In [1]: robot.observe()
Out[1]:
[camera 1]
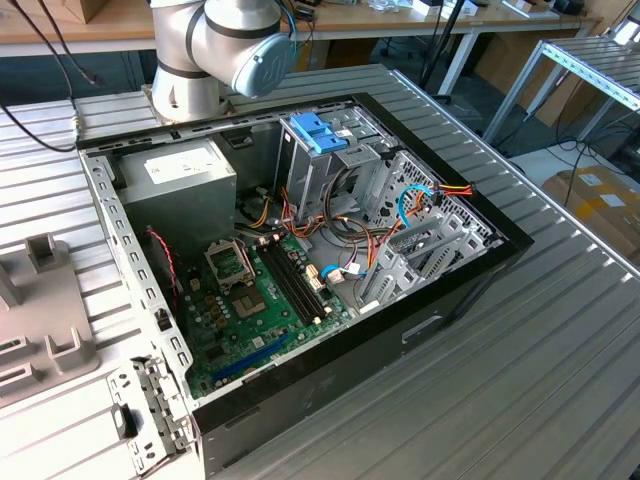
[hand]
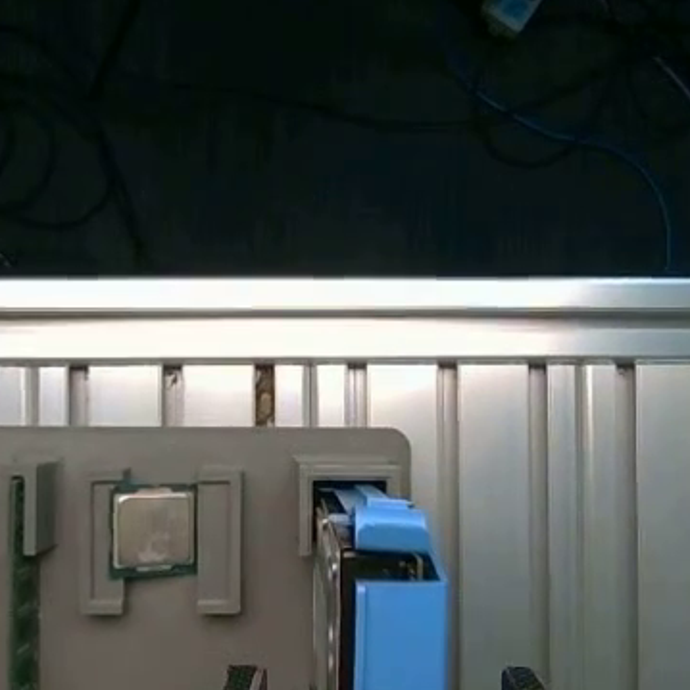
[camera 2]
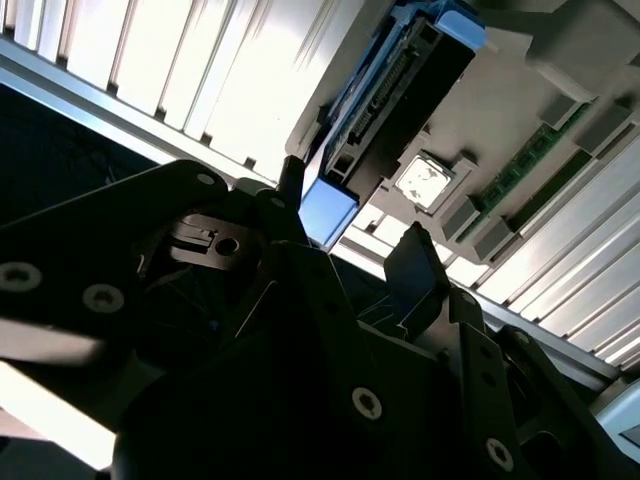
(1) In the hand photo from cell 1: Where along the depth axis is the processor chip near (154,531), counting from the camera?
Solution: Its depth is about 30.8 cm.
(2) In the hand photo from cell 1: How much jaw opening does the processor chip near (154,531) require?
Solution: It's about 3.3 cm across.
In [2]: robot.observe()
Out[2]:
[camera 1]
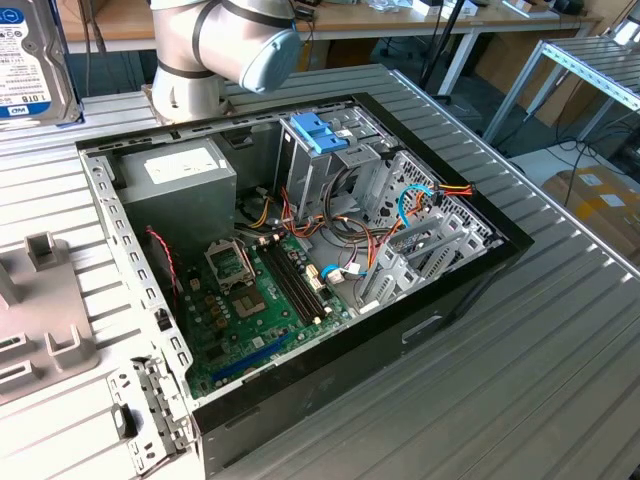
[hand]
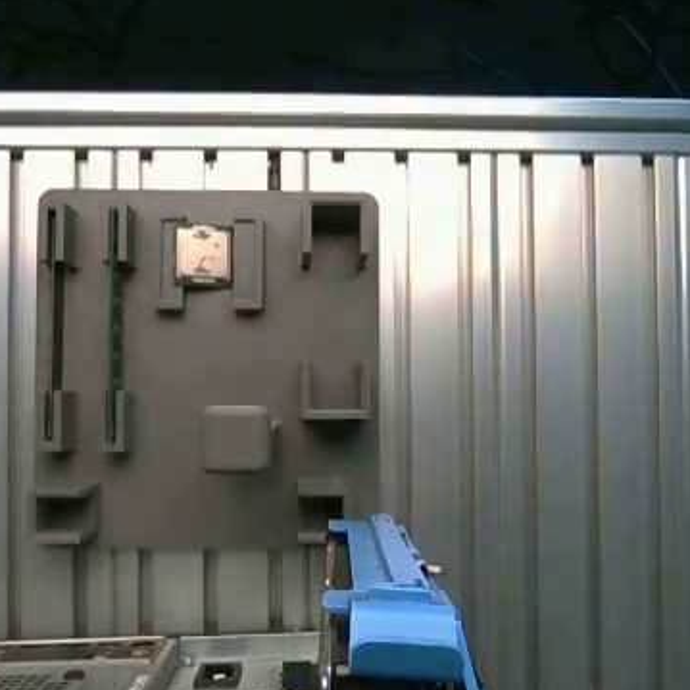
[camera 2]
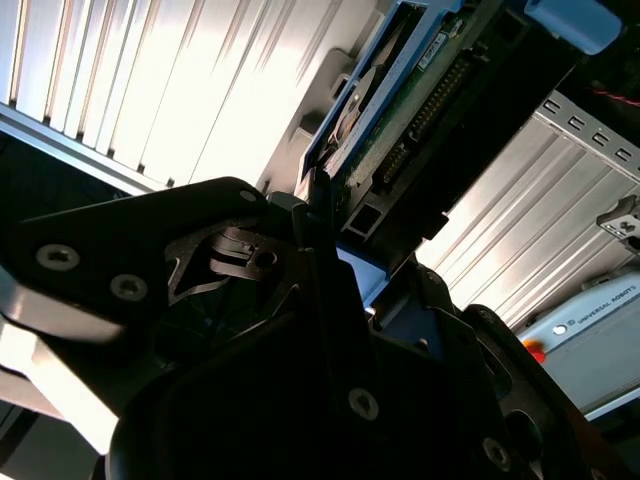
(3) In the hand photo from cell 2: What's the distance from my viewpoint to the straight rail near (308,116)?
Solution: 48.0 cm from the camera.
